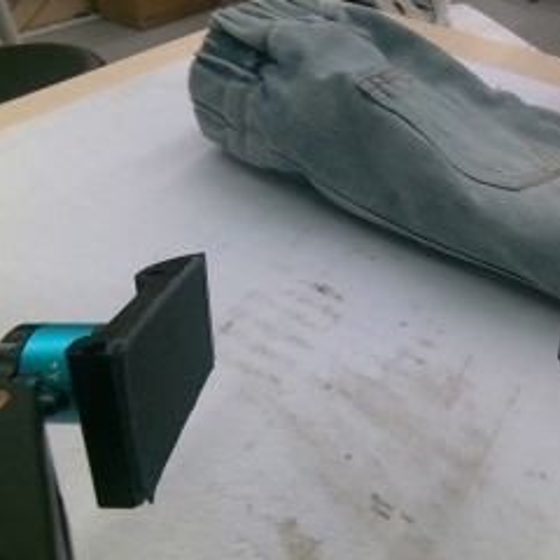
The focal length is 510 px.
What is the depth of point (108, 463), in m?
0.074
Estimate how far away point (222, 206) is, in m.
0.291
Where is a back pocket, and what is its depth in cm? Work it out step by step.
Pixel: (481, 148)
Opposite edges: (364, 78), (540, 184)
Apparent size = √((540 − 364)² + (184 − 78)²) = 205 px
Real size ≈ 10.1 cm
Depth = focal length × real size ÷ apparent size = 510 × 10.1 ÷ 205 = 25.1 cm
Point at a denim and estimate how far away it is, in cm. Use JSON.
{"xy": [334, 99], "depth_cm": 25.0}
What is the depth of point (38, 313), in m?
0.229
